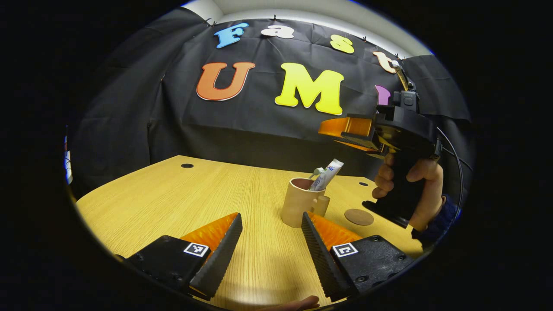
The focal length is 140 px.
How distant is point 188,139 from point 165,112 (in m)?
0.226

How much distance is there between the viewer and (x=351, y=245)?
6.4 centimetres

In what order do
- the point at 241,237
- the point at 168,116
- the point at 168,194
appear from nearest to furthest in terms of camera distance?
the point at 241,237 < the point at 168,194 < the point at 168,116

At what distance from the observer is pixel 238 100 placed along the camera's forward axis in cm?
57.8

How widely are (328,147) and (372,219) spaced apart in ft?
1.488

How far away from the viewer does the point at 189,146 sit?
23.27 inches

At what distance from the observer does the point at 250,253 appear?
0.495 feet

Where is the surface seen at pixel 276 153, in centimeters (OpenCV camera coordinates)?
(0.8, -2.6, 63.4)

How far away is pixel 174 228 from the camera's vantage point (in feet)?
0.500

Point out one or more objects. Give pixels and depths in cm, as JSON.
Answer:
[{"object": "toothpaste tube", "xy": [327, 173], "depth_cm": 22.6}, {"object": "wooden desktop", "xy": [173, 203], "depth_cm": 21.7}, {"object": "round brown coaster", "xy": [359, 217], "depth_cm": 27.9}, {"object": "tan cup", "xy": [298, 202], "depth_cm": 22.8}]

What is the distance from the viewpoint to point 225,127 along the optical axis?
59.1 cm

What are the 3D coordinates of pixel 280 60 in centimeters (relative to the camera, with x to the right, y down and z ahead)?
(2.9, -58.1, 55.6)

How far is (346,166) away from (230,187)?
0.609 meters

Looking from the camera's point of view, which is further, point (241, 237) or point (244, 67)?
point (244, 67)

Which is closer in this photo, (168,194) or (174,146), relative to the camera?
(168,194)

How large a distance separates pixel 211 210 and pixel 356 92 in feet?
2.733

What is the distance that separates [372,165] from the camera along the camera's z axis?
0.680 m

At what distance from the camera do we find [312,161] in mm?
658
